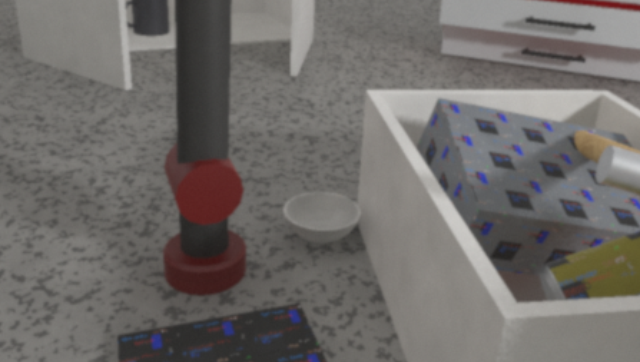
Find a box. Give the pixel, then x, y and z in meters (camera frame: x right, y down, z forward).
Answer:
[529,185], at (0.188, 0.004, 0.558)

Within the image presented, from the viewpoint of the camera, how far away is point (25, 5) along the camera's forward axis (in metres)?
1.256

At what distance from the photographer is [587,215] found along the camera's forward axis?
1.791ft

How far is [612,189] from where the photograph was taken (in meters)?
0.588

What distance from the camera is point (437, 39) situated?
1.654 metres

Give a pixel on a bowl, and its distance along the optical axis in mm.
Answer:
[321,216], 773 mm

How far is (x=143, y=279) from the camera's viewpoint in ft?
2.162

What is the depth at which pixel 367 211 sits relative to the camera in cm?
71.9

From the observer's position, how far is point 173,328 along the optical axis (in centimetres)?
58.0

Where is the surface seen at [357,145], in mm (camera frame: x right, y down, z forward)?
(60, -57, 992)

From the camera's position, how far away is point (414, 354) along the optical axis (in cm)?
54.1

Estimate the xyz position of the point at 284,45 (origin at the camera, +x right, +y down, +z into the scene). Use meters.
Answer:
(-0.086, -0.334, 1.524)

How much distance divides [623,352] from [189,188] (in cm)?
37.7
